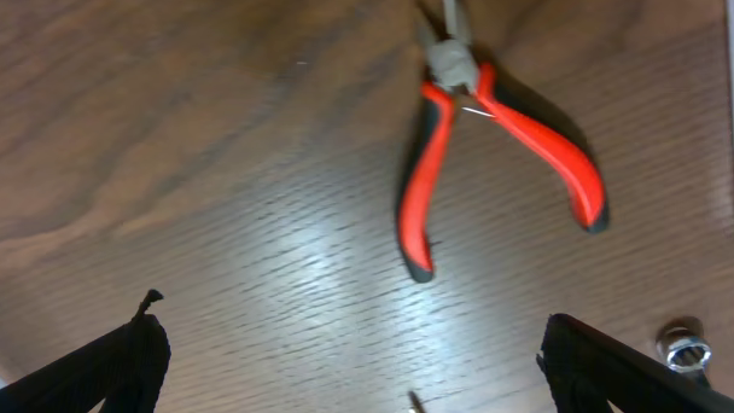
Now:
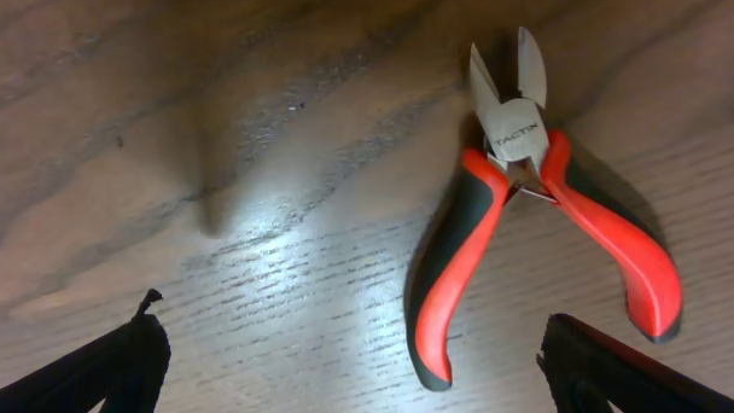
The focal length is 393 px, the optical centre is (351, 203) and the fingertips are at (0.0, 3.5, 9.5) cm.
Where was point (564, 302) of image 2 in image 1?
[520, 208]
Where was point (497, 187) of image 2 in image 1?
[443, 105]
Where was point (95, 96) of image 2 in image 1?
[173, 64]
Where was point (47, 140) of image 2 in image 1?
[143, 98]
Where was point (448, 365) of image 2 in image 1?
[428, 255]
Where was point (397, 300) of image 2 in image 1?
[389, 212]
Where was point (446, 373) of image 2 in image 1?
[426, 263]
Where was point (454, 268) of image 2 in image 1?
[421, 172]
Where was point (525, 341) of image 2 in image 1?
[495, 246]
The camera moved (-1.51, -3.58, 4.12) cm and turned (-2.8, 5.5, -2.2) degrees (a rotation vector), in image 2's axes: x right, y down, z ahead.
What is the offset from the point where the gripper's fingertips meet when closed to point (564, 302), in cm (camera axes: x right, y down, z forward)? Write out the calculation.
Same point in image 1: (520, 208)
Lens distortion: small
Without the rotation = (520, 208) rotated by (2.8, -5.5, 2.2) degrees = (477, 194)
Parallax in y = 194 - 302 = -108 px
Pixels from centre = 194 - 203 = -9 px
Depth = (focal length * move down - pixels from centre * move ahead) / parallax = (393 * (-3.58) - (-9) * 4.12) / (-108) = (-1406.94 - (-37.08)) / (-108) = -1369.86 / (-108) = 12.7 cm
Right of the camera = (x - centre x) * depth / focal length = (564 - 351) * 12.7 / 393 = 6.9 cm
Down from the camera = (y - centre y) * depth / focal length = (302 - 203) * 12.7 / 393 = 3.2 cm
From the fingertips = (right, down, depth) - fingertips = (6.9, 3.2, 12.7) - (0.0, 3.5, 9.5) = (6.9, -0.3, 3.2) cm
If I closed now, would that point be between the fingertips? no
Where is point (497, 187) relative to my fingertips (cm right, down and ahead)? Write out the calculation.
Same point in image 1: (443, 105)
Lens distortion: small
Without the rotation = (443, 105) rotated by (2.8, -5.5, 2.2) degrees = (409, 89)
Parallax in y = 89 - 187 = -98 px
Pixels from centre = 89 - 203 = -114 px
Depth = (focal length * move down - pixels from centre * move ahead) / parallax = (393 * (-3.58) - (-114) * 4.12) / (-98) = (-1406.94 - (-469.68)) / (-98) = -937.26 / (-98) = 9.6 cm
Right of the camera = (x - centre x) * depth / focal length = (497 - 351) * 9.6 / 393 = 3.6 cm
Down from the camera = (y - centre y) * depth / focal length = (187 - 203) * 9.6 / 393 = -0.4 cm
From the fingertips = (right, down, depth) - fingertips = (3.6, -0.4, 9.6) - (0.0, 3.5, 9.5) = (3.6, -3.9, 0.1) cm
If I closed now, would that point be between the fingertips? no
